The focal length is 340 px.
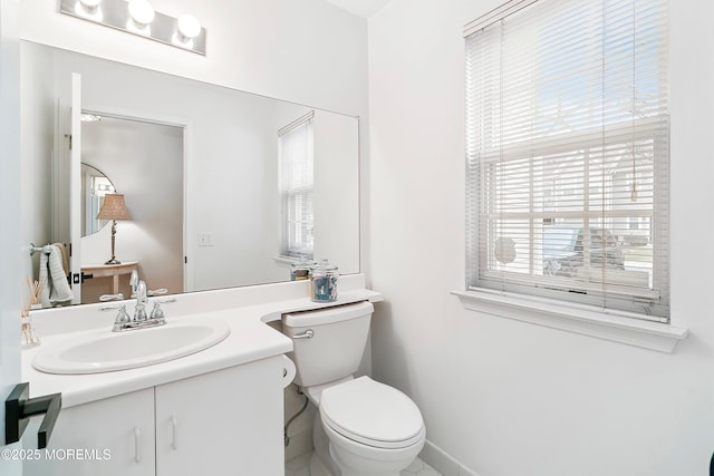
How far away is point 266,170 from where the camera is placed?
1.75m

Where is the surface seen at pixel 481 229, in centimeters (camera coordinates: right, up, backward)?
(55, 4, -148)

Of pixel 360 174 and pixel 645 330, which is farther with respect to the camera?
pixel 360 174

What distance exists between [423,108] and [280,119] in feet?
2.41

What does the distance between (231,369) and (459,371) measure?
3.33 ft

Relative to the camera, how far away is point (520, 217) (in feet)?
4.39

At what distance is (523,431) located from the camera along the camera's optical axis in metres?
1.31

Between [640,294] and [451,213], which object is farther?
[451,213]

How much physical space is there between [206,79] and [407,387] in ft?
6.00

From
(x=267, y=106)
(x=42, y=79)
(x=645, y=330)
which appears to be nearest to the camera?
(x=645, y=330)

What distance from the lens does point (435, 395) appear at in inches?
65.7

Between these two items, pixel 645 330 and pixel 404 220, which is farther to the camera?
pixel 404 220

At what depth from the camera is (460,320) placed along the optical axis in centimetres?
154

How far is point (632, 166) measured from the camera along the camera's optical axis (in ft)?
3.44

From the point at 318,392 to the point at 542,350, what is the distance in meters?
0.98

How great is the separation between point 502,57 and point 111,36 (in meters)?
1.57

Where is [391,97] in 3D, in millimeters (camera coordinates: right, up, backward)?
(191, 789, -1898)

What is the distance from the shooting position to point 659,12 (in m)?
0.98

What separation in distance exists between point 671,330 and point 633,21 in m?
0.92

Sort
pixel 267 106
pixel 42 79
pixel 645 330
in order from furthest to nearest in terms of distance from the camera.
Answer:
pixel 267 106, pixel 42 79, pixel 645 330

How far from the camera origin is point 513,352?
52.7 inches

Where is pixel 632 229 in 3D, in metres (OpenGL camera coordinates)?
(0.85, 0.03, -1.05)

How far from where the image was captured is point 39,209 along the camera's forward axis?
121 centimetres
